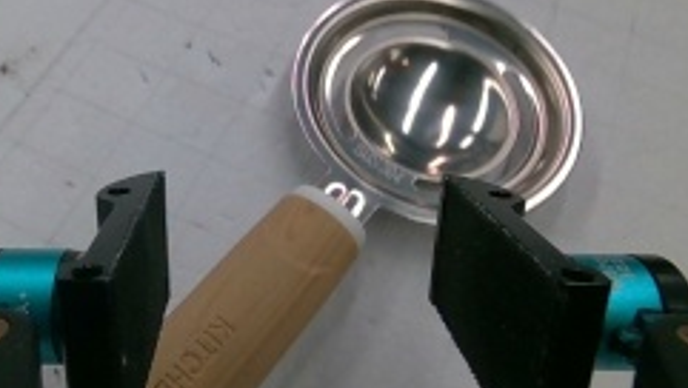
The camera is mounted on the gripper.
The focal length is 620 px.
- the point at column 104, row 52 depth (from camera): 6.8 in.
- distance from camera to the point at column 512, row 352: 3.1 in.
- closest to lens, the point at column 341, row 52 or the point at column 600, row 21: The point at column 341, row 52.
